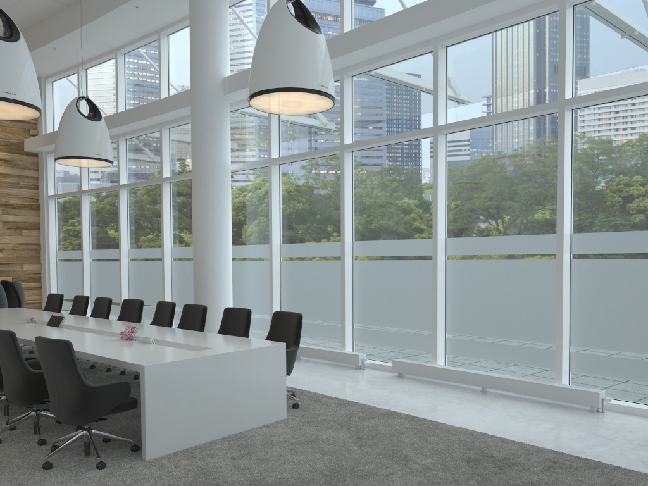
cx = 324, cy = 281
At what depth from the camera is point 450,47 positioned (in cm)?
704

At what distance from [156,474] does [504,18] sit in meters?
5.91

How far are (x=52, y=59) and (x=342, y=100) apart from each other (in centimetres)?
838

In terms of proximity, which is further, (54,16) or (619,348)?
(54,16)

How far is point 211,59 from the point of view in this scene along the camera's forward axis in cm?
921

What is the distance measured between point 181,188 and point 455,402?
291 inches

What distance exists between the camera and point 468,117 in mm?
6892

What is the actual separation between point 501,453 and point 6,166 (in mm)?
13754

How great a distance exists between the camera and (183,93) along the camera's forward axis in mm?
10129

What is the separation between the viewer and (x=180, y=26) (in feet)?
35.7

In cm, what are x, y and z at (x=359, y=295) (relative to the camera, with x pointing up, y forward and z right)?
(-20, 824, 52)

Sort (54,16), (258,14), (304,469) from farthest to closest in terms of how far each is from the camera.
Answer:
1. (54,16)
2. (258,14)
3. (304,469)

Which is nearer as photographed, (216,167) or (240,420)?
(240,420)

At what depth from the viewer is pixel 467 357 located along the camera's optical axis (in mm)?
7007

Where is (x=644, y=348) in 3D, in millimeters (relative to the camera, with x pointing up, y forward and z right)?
(-663, 5547, 3168)

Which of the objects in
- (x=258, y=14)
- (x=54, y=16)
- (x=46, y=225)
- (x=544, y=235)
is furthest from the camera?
(x=46, y=225)

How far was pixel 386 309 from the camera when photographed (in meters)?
7.89

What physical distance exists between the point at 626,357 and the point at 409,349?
2.73 metres

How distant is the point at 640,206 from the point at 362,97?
13.4ft

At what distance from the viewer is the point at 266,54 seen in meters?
5.26

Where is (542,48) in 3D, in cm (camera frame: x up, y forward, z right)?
(258, 621, 242)

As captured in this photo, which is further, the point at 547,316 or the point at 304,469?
the point at 547,316

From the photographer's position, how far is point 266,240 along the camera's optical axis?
9604mm
